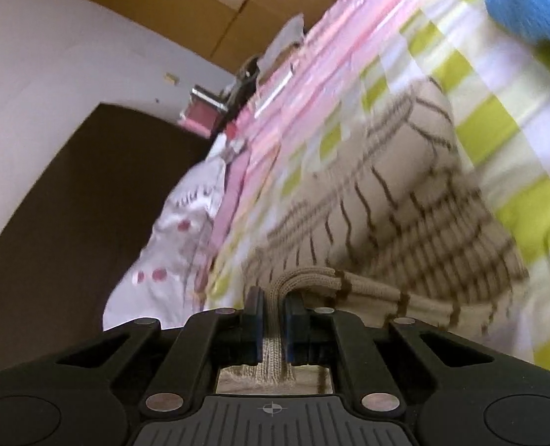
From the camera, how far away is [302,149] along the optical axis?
711 millimetres

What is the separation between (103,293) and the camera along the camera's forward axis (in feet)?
3.64

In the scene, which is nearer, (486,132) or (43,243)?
(486,132)

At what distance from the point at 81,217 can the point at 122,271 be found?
26.0 cm

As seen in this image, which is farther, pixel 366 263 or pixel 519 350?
pixel 366 263

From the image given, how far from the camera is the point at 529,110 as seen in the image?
0.801ft

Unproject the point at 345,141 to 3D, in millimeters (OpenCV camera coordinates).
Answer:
(101, -116, 512)

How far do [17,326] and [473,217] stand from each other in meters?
1.18

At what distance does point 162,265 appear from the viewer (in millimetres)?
850

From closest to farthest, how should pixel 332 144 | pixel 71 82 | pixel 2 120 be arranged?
pixel 332 144
pixel 2 120
pixel 71 82

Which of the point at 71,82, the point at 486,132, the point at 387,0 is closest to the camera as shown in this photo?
the point at 486,132

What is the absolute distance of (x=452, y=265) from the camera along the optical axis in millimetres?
256

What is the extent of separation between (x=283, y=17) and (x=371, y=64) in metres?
1.89

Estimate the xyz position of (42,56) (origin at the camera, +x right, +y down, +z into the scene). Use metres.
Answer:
(-1.297, -0.906, 1.594)

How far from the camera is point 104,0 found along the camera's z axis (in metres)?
2.08

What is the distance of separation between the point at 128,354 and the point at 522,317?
231 millimetres

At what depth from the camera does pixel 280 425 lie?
0.176 feet

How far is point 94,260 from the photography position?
3.787ft

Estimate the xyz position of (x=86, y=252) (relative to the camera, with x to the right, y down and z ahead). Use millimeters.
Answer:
(-648, 106, 1153)

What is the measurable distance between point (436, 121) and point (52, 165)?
1413mm

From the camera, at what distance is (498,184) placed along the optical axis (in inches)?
9.99

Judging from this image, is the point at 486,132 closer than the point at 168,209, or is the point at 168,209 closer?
the point at 486,132

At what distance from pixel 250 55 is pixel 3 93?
1.64m
